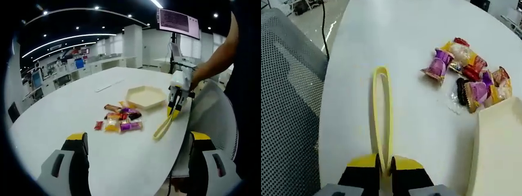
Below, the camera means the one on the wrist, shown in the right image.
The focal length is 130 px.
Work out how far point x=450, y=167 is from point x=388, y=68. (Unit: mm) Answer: 164 millimeters
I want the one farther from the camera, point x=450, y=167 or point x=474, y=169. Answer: Point x=450, y=167
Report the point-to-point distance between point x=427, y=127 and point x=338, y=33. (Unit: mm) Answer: 302 millimeters
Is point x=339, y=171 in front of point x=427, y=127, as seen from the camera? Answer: Yep
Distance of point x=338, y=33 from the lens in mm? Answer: 276 millimeters
